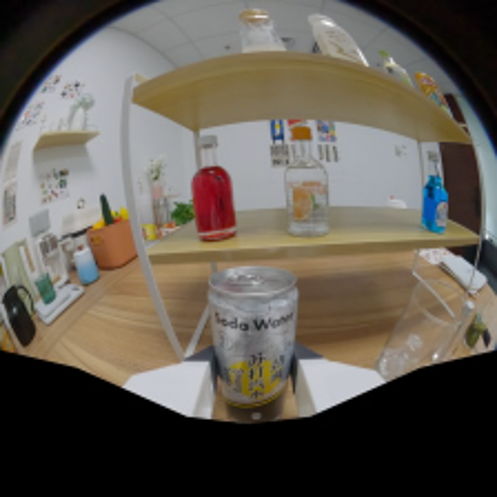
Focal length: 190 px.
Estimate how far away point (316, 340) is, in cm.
23.9
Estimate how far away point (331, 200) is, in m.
1.85
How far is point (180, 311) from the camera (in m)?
0.33
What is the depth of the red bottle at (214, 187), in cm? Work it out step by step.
True size ~ 3.6 cm
Edges: (191, 190), (231, 185)
Size in the image = sqrt((231 - 191)**2 + (190 - 185)**2) = 40 px
Distance = focal length * true size / size in the image = 190 * 3.6 / 40 = 17.1 cm
